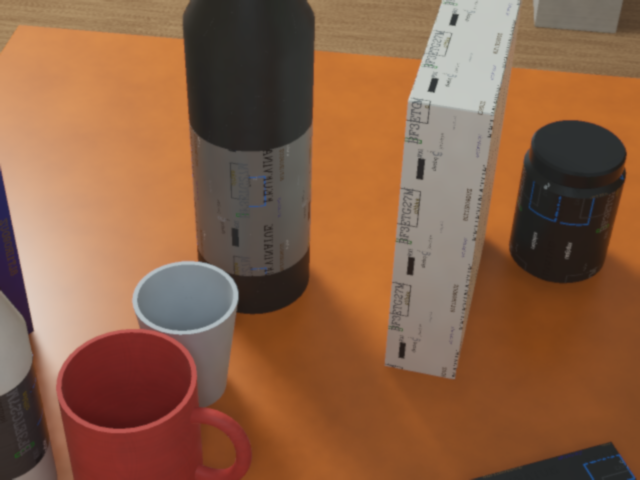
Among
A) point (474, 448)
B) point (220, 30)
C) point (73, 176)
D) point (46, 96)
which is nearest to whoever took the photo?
point (220, 30)

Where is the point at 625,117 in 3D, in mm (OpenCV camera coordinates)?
(293, -117, 1077)

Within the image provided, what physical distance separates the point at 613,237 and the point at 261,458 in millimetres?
371

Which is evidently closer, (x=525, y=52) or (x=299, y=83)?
(x=299, y=83)

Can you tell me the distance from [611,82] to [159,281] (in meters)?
0.563

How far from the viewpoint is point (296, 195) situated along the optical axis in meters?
0.806

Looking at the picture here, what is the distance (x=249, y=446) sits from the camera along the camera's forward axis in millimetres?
688

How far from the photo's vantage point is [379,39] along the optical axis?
252.2 centimetres

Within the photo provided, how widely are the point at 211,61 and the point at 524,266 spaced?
0.322 metres

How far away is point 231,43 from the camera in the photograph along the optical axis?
0.711 meters

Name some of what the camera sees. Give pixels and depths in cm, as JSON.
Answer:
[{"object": "mug", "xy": [134, 397], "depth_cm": 75.0}, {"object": "jar", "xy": [567, 201], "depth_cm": 83.7}]

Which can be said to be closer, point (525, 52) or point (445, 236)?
point (445, 236)

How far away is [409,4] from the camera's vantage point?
264.5 cm

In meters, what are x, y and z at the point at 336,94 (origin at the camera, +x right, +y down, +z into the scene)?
(0.016, -0.142, 1.095)

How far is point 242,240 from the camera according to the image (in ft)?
2.673

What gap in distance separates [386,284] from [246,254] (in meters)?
0.129

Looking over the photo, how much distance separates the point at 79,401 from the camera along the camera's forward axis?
71.7 cm

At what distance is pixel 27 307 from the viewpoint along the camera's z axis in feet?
2.710
